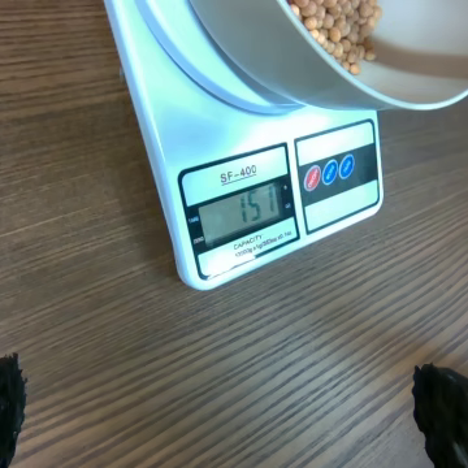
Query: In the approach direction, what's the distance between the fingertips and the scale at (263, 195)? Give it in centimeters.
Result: about 13.6 cm
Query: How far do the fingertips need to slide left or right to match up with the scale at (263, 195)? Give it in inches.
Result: right 0.7 in
